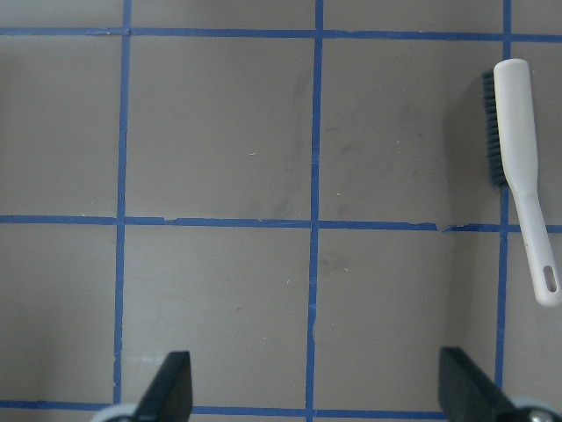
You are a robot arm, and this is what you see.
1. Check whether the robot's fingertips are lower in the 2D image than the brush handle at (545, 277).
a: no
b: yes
b
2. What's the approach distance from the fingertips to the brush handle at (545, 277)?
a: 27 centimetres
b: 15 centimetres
a
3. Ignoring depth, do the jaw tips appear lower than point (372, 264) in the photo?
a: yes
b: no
a
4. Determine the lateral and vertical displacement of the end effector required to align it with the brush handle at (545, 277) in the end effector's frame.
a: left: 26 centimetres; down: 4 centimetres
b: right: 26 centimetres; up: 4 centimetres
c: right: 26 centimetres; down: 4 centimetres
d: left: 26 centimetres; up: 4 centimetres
c
